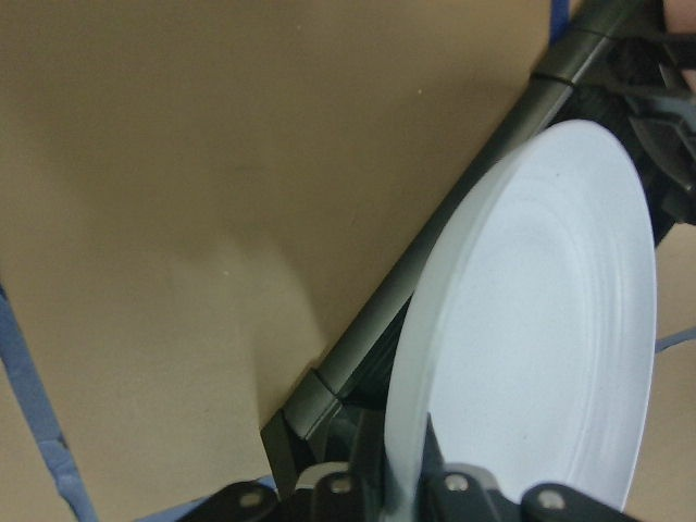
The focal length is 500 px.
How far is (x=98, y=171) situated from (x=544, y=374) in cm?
19.1

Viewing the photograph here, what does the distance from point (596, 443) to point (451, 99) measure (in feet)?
0.560

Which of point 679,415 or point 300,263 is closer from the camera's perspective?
point 300,263

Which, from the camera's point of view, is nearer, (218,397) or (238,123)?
(238,123)

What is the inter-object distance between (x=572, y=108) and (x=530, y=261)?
72 mm

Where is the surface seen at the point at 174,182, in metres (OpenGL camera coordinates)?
(-0.063, 0.029, -0.181)

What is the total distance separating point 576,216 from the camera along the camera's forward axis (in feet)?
0.637

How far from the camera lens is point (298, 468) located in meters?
0.205

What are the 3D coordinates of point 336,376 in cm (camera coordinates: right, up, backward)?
(-0.6, -4.9, -21.9)

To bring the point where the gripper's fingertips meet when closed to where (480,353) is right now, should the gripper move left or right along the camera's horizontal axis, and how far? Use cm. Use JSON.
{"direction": "right", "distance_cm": 3.5}

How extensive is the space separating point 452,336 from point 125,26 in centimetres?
14.9

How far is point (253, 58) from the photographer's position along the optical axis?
17.7 centimetres

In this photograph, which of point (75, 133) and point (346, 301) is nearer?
point (75, 133)

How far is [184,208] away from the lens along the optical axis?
18.5 centimetres

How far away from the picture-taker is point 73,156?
6.56 inches

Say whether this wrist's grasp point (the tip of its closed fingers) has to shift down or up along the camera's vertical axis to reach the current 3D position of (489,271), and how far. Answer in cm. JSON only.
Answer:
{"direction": "up", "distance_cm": 5.5}

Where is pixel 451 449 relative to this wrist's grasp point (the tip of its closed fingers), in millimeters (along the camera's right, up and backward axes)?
(25, -11, -26)

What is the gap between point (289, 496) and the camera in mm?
109

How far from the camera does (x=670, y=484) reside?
0.375m

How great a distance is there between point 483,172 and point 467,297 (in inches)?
2.62

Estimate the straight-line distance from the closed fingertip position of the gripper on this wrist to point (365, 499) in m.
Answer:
0.055

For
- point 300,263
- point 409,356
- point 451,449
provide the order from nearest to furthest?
point 409,356
point 451,449
point 300,263

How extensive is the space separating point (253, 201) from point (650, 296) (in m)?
0.181

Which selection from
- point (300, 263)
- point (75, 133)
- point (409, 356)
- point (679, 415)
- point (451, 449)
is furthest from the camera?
point (679, 415)

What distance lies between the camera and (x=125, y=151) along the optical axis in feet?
0.564

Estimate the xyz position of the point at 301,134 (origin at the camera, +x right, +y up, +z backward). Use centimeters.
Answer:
(-1.9, 4.9, -19.1)

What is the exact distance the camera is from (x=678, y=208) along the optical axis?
0.798 ft
